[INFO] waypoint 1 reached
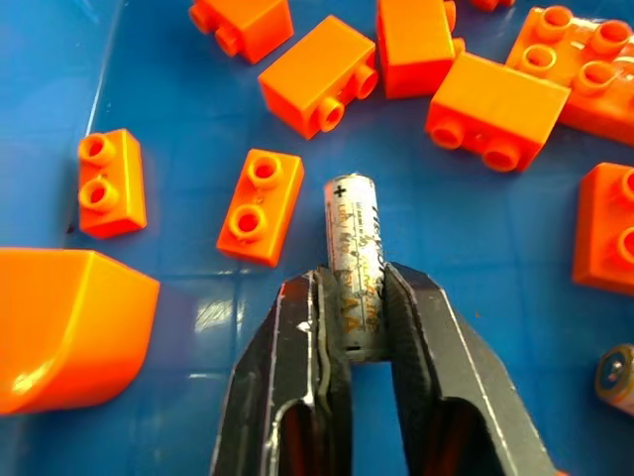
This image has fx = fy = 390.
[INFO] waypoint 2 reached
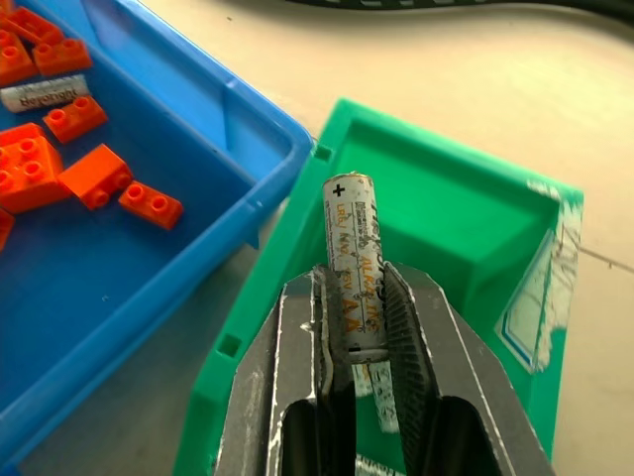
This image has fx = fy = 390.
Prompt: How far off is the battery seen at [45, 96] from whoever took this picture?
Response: 228 millimetres

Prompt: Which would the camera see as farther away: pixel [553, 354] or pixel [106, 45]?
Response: pixel [106, 45]

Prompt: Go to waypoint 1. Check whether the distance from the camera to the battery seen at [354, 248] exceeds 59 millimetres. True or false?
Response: true

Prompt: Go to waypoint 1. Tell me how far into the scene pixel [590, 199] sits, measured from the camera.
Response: 100 millimetres

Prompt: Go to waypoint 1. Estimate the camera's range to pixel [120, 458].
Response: 96 millimetres

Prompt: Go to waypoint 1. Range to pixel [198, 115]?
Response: 131 millimetres

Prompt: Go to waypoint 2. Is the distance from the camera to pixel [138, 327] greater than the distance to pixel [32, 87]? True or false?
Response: false

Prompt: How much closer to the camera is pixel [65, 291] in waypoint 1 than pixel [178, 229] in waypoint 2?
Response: 131 millimetres

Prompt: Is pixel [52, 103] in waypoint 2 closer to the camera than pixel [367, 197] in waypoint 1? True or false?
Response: false

